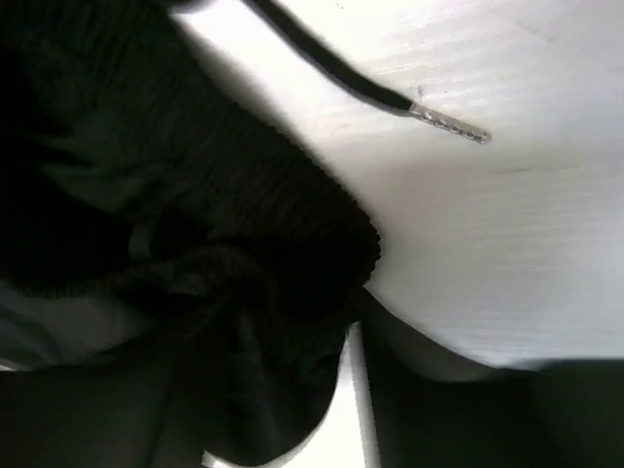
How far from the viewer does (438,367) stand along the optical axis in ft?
0.233

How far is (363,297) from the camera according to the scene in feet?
0.405

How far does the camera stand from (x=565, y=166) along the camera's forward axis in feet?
0.303

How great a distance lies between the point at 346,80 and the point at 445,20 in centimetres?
2.6

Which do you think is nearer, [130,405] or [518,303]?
[130,405]

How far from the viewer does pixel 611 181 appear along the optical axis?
0.090 m

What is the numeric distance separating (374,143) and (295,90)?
0.026m

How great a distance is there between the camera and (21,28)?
4.86 inches

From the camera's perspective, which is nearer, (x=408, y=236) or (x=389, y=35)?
(x=389, y=35)

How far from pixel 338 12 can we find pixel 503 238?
2.86 inches

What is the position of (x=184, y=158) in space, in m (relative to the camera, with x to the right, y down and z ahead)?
(-0.041, -0.025, 0.129)

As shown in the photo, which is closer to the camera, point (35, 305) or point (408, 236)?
point (408, 236)

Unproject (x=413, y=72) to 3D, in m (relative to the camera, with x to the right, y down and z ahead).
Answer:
(0.024, -0.038, 0.094)

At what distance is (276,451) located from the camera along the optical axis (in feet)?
0.551

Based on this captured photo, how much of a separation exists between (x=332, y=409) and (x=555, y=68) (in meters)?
0.181

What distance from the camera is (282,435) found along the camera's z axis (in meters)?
0.161

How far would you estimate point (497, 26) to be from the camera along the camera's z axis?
0.268ft

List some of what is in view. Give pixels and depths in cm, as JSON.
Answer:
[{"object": "black drawstring", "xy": [341, 79], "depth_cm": 10.1}, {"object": "ribbed waistband", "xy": [290, 196], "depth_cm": 12.6}]
